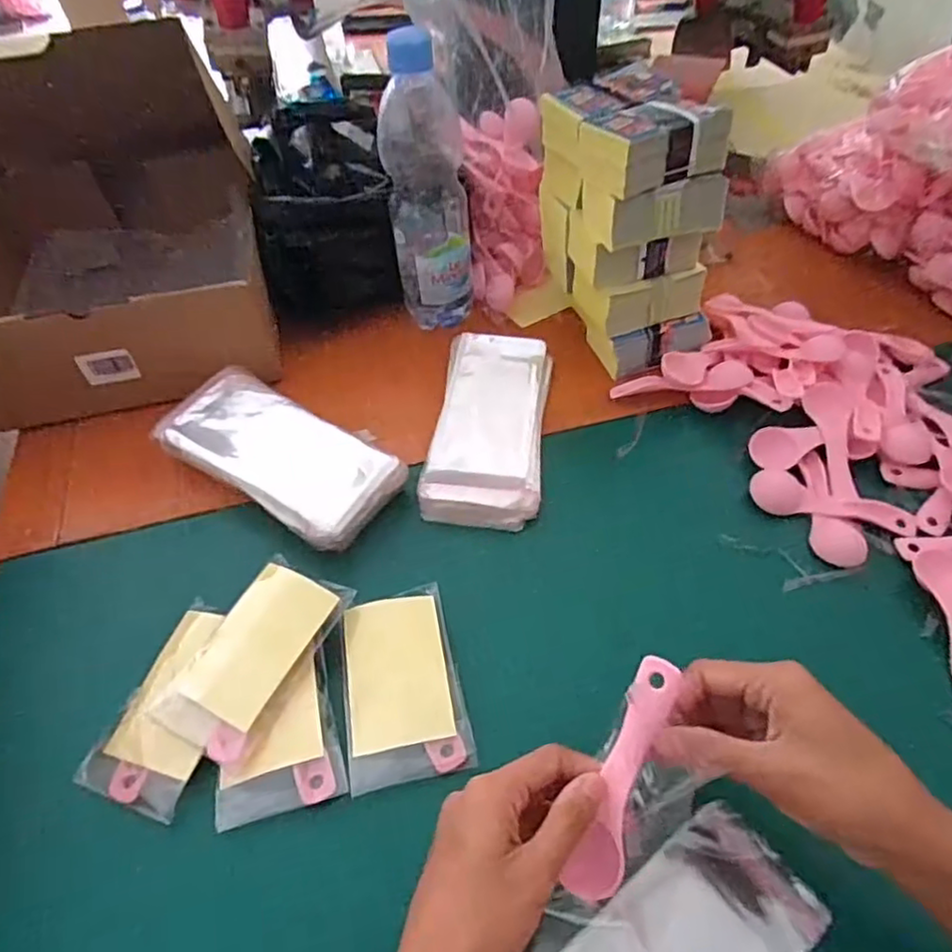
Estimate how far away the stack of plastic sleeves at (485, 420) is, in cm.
52.6
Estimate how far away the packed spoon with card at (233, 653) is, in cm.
39.1
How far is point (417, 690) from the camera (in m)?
0.389
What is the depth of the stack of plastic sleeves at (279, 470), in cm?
49.2
